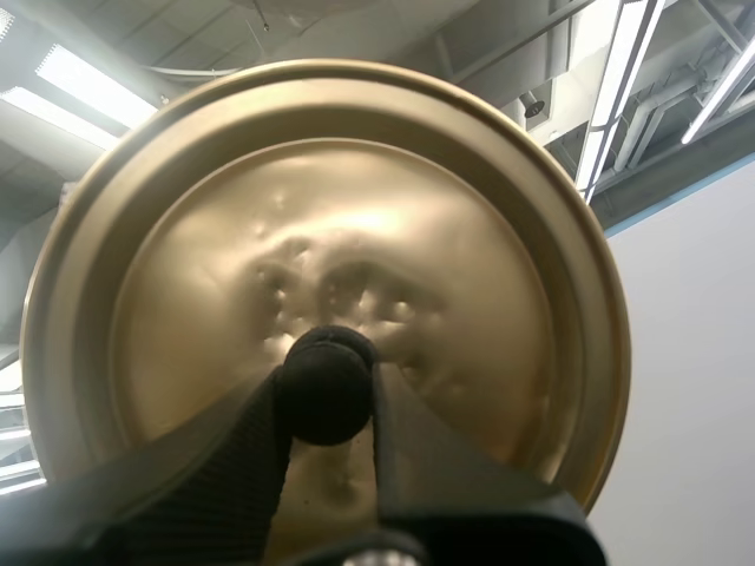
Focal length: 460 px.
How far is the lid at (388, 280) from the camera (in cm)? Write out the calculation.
Actual size ≈ 16.9 cm
Endpoints: (40, 262), (621, 292)
Apparent size = √((621 - 40)² + (292 - 262)²) = 582 px
Distance from the camera = focal length × actual size / apparent size = 460 × 16.9 / 582 = 13.4 cm
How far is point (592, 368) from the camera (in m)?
0.134
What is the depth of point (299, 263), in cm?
14.0
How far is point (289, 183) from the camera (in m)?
0.144
